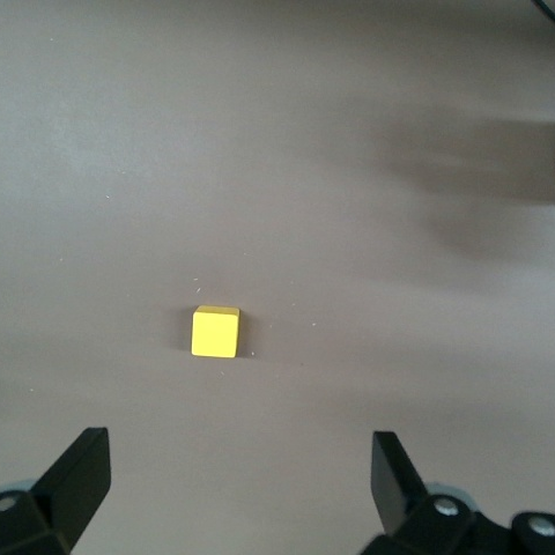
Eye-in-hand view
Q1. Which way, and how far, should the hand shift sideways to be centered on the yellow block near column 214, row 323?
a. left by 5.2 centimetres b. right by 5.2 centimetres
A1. a

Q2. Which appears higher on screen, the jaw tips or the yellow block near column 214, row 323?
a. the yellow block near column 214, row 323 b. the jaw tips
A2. a

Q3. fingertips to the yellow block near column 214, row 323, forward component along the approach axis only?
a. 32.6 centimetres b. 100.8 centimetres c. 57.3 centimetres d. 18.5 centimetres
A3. a

